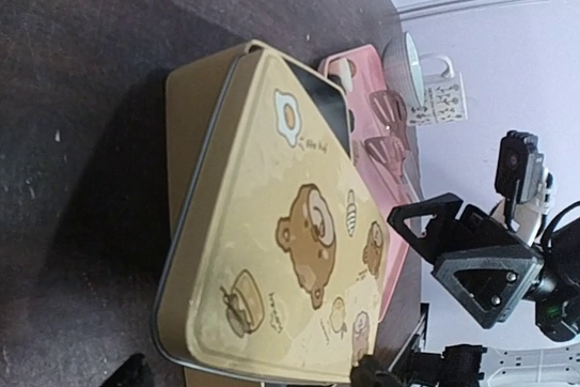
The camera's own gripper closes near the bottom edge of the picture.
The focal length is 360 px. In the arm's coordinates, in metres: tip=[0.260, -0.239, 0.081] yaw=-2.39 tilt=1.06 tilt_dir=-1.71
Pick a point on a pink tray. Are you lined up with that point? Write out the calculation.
Pink tray: pixel (370, 80)
Where the gripper would land if lowered straight down: (230, 368)
Error right in the image ≈ 0.354 m
Error up in the image ≈ 0.251 m
Image right, in the arm's axes = (cos(yaw), sin(yaw)) = (cos(-2.39), sin(-2.39)) = (-0.731, -0.683)
Image up, in the arm's axes = (-sin(yaw), cos(yaw)) = (0.683, -0.731)
Move = error right × image right + error up × image up = 0.354 × (-0.731, -0.683) + 0.251 × (0.683, -0.731) = (-0.087, -0.425) m
Goal = tip + move = (0.260, -0.239) + (-0.087, -0.425) = (0.173, -0.664) m
Length of the move = √((-0.087)² + (-0.425)²) = 0.434 m
Lined up (within 0.02 m)? 0.434 ≥ 0.02, so no
